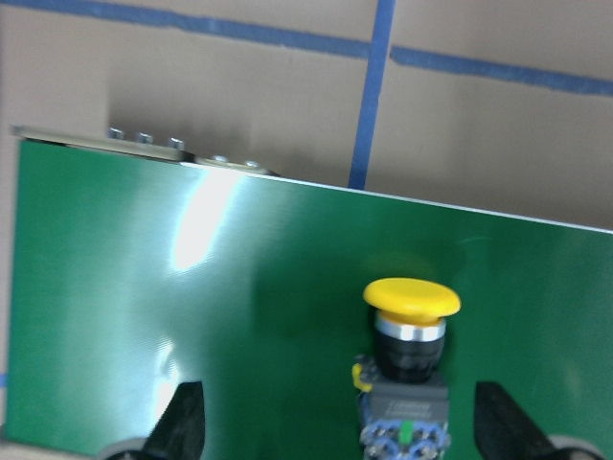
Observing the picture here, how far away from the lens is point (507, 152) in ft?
0.876

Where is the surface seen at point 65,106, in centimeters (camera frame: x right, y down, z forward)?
(-14.8, -7.6, 27.0)

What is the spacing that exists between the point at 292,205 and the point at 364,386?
8.8 centimetres

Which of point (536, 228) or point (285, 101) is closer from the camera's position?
point (536, 228)

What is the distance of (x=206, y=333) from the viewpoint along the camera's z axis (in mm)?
217

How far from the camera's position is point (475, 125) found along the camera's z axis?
0.871ft

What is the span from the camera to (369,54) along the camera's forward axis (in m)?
0.262

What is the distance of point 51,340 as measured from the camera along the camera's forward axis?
219 millimetres

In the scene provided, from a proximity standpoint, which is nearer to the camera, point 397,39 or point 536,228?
point 536,228

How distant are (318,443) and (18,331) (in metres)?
0.158

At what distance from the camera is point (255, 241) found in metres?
0.211

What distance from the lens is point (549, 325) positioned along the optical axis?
212 millimetres

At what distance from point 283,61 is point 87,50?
4.65 inches

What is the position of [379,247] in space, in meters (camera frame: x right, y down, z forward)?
(0.033, 0.007, 0.210)

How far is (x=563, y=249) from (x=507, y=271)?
28 mm

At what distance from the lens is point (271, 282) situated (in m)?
0.213

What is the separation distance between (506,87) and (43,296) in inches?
10.87

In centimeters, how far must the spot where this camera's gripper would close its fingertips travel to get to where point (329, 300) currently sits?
5.9

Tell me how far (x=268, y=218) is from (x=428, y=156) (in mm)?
116

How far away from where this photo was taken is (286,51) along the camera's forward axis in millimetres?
263

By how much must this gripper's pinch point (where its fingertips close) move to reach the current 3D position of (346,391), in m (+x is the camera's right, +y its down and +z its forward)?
(0.006, 0.021, 0.058)

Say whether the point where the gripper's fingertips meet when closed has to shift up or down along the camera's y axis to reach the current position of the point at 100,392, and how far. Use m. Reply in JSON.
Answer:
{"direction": "down", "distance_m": 0.023}

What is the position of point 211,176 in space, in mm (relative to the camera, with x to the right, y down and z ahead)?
(-46, -26, 207)

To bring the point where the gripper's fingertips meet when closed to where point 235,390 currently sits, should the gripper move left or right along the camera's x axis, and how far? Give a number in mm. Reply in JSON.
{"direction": "left", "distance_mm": 49}
